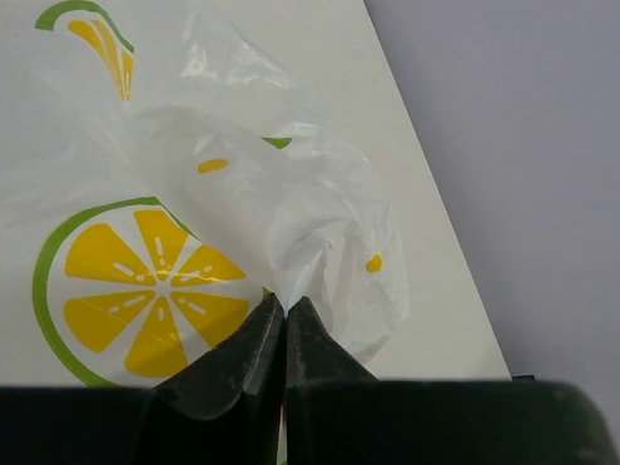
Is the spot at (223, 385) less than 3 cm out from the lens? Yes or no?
No
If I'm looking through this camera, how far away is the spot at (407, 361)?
59.8 cm
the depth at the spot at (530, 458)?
3.1 cm
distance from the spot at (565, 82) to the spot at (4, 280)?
71.2 cm
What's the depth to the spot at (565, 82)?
67.8 cm
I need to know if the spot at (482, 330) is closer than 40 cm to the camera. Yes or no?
No
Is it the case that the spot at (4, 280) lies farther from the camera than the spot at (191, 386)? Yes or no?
Yes
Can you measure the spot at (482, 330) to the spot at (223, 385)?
75.2 cm
